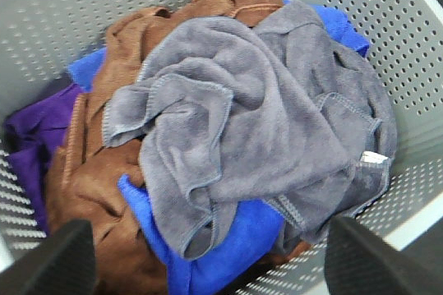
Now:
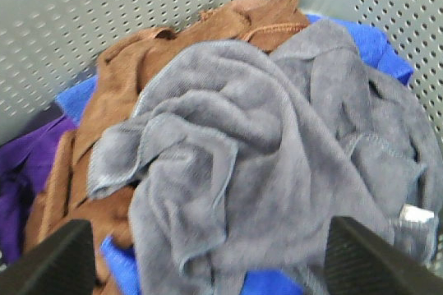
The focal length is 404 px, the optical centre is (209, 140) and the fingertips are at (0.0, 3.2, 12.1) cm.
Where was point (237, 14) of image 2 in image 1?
out of view
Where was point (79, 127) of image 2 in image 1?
[92, 90]
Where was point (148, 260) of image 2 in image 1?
[158, 193]
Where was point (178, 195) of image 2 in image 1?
[181, 142]
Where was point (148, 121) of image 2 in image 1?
[152, 82]
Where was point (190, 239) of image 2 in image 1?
[193, 175]
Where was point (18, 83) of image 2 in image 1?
[39, 51]
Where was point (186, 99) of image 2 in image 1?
[184, 64]
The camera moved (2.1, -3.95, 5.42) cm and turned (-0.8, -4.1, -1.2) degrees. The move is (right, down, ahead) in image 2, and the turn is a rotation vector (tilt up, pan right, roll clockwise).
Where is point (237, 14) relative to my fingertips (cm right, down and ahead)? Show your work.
In image 1: out of view, so can't triangulate
Estimated depth ≈ 32.2 cm
Right of the camera = (x - centre x) · depth / focal length = (237 - 209) · 32.2 / 404 = 2.2 cm
Down from the camera = (y - centre y) · depth / focal length = (14 - 140) · 32.2 / 404 = -10.0 cm
From the fingertips = (right, down, depth) - fingertips = (2.2, -10.0, 32.2) - (0.0, 3.2, 12.1) = (2.2, -13.2, 20.1) cm
Between the fingers? no
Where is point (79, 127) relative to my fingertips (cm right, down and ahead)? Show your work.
In image 1: (92, 90)
Lens distortion: small
Without the rotation = (92, 90) rotated by (0.8, 4.1, 1.2) degrees = (124, 83)
Shift in x = 124 - 79 = 45 px
Pixels from centre = 124 - 209 = -85 px
Depth = (focal length · move right - pixels from centre · move ahead) / shift = (404 · 2.1 - (-85) · 5.42) / 45 = (848.4 - (-460.7)) / 45 = 1309.1 / 45 = 29.1 cm
Right of the camera = (x - centre x) · depth / focal length = (79 - 209) · 29.1 / 404 = -9.4 cm
Down from the camera = (y - centre y) · depth / focal length = (127 - 140) · 29.1 / 404 = -0.9 cm
From the fingertips = (right, down, depth) - fingertips = (-9.4, -0.9, 29.1) - (0.0, 3.2, 12.1) = (-9.4, -4.1, 17.0) cm
Between the fingers? no
